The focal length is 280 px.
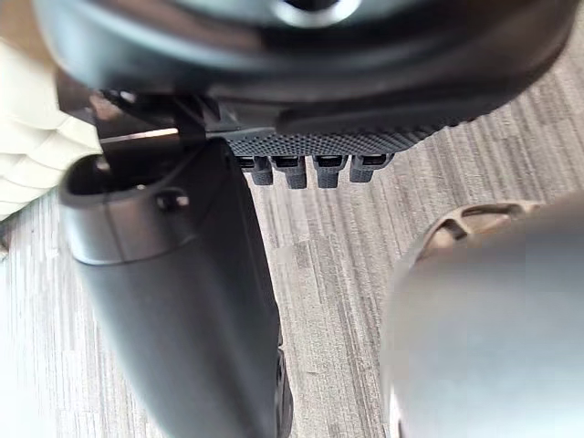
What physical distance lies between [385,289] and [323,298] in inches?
5.52

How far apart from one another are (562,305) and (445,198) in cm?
56.5

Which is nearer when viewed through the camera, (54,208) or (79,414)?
(79,414)

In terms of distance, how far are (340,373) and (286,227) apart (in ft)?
1.15

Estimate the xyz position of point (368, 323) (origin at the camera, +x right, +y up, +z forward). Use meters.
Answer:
(0.149, -0.214, 0.586)

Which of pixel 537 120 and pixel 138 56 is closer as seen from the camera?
pixel 138 56

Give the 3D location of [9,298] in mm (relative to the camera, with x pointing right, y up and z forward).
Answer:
(-1313, -343, 1219)

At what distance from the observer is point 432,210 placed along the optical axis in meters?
0.56

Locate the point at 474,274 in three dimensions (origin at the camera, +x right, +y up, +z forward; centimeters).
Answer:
(3.9, -1.1, 6.1)

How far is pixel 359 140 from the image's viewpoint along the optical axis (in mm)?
83

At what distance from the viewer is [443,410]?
63 millimetres

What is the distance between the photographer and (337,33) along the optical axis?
0.04 m

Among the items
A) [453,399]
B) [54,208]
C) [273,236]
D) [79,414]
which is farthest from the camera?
[54,208]

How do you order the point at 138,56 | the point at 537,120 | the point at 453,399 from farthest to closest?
1. the point at 537,120
2. the point at 453,399
3. the point at 138,56

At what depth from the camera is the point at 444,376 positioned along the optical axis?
0.06 metres

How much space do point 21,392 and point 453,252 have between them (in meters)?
1.72

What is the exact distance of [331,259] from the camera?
634 millimetres

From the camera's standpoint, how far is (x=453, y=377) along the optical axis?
6.2 cm

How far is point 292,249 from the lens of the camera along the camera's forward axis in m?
0.68

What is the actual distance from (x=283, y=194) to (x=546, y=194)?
20.75 inches

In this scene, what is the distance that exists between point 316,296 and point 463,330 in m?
0.60

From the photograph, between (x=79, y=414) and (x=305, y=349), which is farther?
(x=79, y=414)

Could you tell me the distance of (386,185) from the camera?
60.3 cm
